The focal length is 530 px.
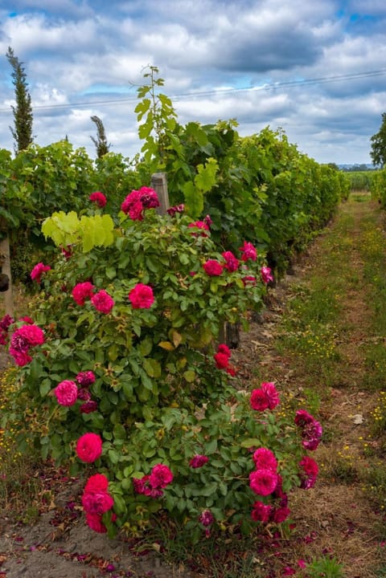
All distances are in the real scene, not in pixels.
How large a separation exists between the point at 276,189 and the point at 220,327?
3.71 meters

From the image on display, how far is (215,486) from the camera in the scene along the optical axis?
2551mm

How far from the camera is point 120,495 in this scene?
97.1 inches

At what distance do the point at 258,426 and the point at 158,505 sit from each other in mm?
635

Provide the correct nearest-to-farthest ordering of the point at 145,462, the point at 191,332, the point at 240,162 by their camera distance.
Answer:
the point at 145,462
the point at 191,332
the point at 240,162

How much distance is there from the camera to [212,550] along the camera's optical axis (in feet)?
9.09

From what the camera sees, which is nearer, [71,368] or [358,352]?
[71,368]

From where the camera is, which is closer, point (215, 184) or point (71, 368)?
point (71, 368)

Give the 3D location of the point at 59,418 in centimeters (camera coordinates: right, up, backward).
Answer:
(-67, -65, -265)

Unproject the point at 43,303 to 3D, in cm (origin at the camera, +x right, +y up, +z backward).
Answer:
(-87, -9, -309)

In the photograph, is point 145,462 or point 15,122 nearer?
point 145,462

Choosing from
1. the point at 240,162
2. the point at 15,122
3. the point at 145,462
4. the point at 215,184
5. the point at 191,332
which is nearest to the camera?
the point at 145,462

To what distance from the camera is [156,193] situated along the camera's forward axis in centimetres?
344

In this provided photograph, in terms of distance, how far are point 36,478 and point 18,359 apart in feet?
4.85

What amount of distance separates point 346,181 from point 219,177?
29.1 metres

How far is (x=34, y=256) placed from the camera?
264 inches

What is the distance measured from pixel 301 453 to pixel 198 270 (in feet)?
3.84

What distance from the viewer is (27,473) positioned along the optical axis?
3.71m

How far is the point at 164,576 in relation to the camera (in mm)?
2656

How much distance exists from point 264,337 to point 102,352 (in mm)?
4469

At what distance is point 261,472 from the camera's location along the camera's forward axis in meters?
2.37

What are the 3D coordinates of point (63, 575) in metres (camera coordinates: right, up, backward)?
(-0.66, -1.47, -2.70)

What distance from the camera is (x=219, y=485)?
8.40ft
